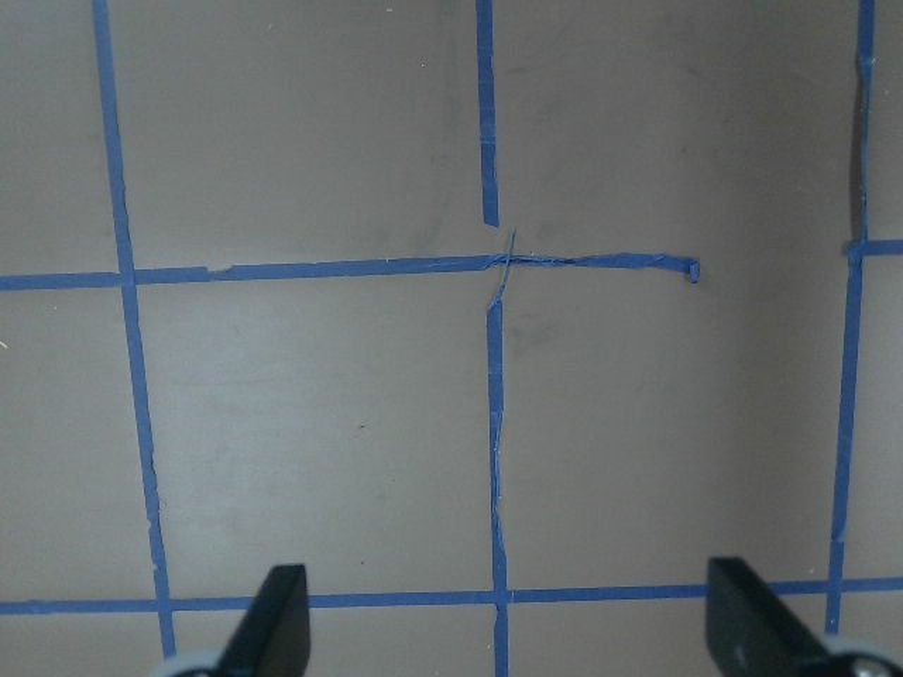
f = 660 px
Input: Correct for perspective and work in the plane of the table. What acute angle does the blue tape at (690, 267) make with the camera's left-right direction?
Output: About 0°.
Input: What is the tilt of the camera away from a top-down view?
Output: About 9°.
